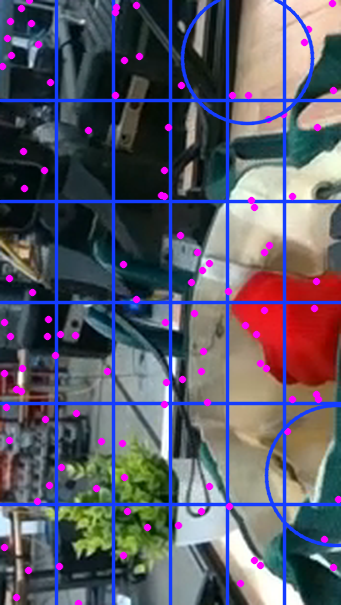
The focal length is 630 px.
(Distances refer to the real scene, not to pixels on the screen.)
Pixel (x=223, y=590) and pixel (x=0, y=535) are four hundred sixty-two centimetres apart.
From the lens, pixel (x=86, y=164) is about thirty-five centimetres away.
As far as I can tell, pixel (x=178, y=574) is three hundred fifty-one centimetres from the camera.
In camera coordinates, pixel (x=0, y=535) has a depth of four hundred eighty-two centimetres.
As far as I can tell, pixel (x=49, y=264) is thirty-eight centimetres from the camera.
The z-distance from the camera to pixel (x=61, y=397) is four hundred ninety-seven centimetres.
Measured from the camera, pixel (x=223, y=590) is sixty-two centimetres away.
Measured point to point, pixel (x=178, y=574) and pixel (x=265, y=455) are three hundred fifty-two centimetres apart.
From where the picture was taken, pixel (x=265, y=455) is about twenty-nine centimetres away.
